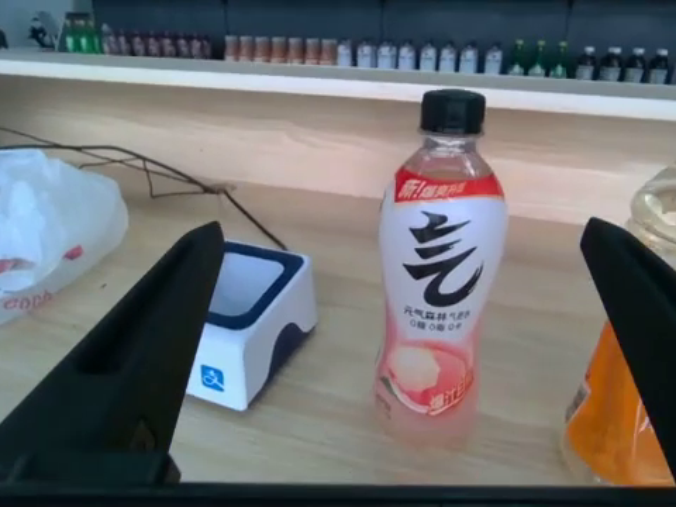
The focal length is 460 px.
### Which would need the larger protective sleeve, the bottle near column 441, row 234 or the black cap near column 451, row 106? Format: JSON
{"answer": "the bottle"}

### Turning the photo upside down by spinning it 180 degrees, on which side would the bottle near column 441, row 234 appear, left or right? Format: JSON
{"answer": "left"}

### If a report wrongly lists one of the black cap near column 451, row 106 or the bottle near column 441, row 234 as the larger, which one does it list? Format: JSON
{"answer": "the black cap"}

